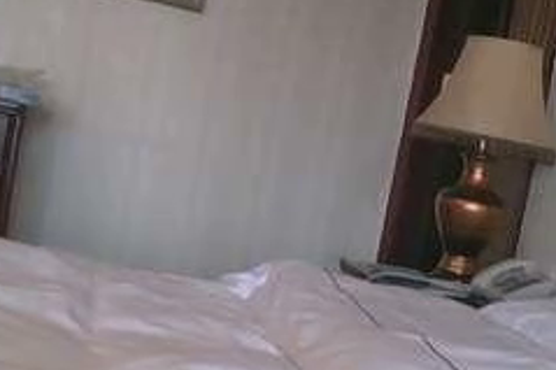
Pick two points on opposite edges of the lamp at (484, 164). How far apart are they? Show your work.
Physical size ≈ 61.0 cm
Edges: (472, 35), (492, 239)
Size in pixels = √((492 - 472)² + (239 - 35)²) = 205 px
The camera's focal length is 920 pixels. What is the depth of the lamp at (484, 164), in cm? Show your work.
Depth = focal length × physical size / size in pixels = 920 × 61.0 / 205 = 273.8 cm
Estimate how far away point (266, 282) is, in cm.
186.8
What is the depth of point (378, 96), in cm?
403.5
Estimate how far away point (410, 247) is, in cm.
399.3
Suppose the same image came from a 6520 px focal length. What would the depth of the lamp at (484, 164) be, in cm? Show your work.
Depth = focal length × physical size / size in pixels = 6520 × 61.0 / 205 = 1940.1 cm
